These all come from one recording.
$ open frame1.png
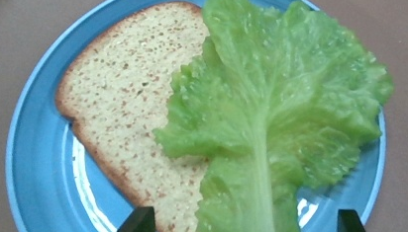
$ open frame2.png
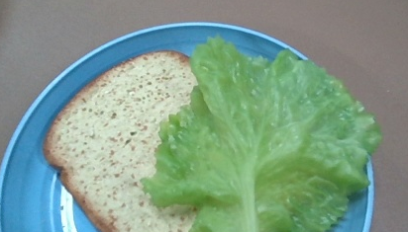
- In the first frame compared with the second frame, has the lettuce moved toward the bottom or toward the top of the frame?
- toward the top
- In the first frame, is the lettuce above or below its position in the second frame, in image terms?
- above
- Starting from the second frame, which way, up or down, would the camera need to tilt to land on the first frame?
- down
